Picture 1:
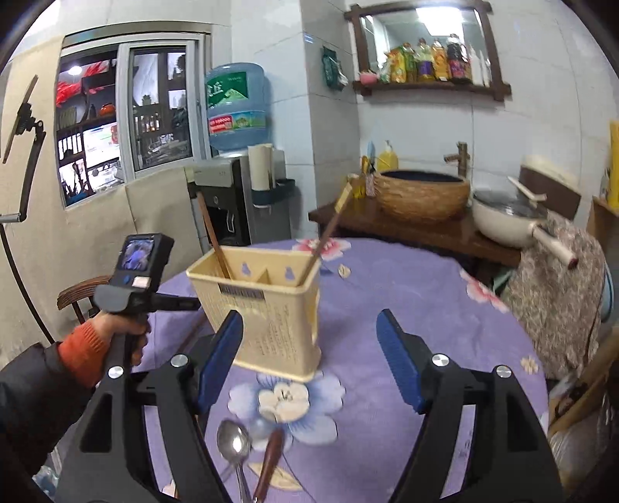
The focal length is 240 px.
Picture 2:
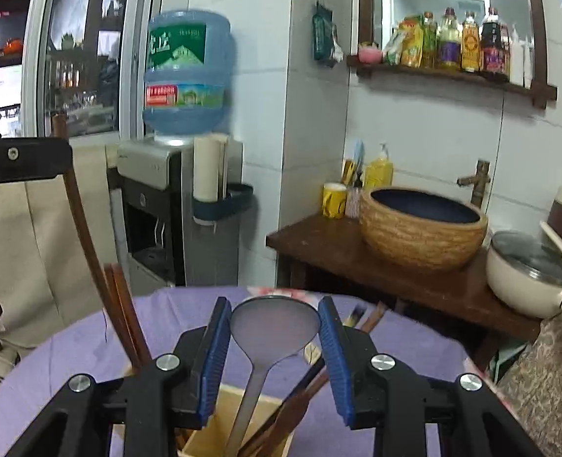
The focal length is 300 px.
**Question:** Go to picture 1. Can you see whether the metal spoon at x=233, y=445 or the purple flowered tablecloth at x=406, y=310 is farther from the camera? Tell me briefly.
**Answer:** I think the purple flowered tablecloth.

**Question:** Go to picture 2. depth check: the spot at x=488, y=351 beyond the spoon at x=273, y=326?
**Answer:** yes

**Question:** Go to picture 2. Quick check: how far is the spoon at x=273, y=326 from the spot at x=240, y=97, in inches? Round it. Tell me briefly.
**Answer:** Roughly 36 inches in a straight line.

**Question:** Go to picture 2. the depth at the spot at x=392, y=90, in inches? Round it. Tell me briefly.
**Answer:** Somewhere near 39 inches.

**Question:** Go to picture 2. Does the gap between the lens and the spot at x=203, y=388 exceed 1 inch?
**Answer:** yes

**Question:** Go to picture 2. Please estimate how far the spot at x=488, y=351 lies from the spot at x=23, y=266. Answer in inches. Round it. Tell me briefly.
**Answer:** Around 54 inches.

